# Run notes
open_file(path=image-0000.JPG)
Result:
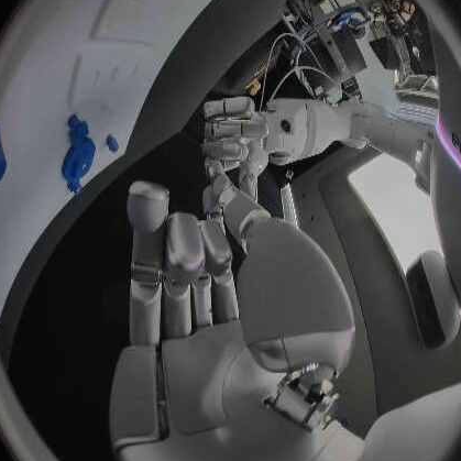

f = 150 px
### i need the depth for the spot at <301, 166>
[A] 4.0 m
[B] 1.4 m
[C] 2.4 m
C

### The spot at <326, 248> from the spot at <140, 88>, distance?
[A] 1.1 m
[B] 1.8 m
B

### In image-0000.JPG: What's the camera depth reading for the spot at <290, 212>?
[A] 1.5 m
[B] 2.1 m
B

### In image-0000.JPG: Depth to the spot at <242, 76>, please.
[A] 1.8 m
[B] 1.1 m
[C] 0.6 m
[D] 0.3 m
B

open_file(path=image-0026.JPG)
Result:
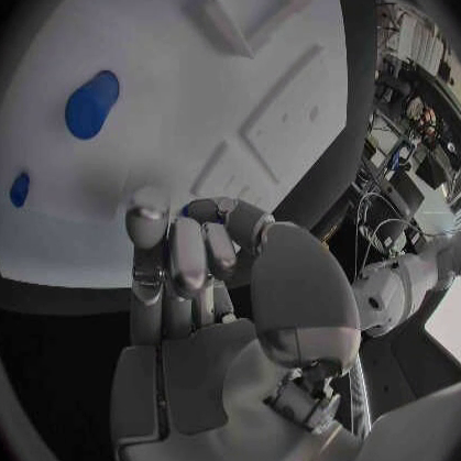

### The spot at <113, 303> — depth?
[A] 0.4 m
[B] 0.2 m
B

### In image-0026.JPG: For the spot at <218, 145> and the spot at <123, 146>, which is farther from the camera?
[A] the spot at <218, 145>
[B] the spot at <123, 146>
A

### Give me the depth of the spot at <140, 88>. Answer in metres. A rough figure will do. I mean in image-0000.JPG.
0.2 m

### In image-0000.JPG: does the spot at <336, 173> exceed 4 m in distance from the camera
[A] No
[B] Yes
A

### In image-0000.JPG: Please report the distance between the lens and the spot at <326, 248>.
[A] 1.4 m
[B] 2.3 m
A

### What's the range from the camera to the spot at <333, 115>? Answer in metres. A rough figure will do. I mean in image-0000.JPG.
0.3 m

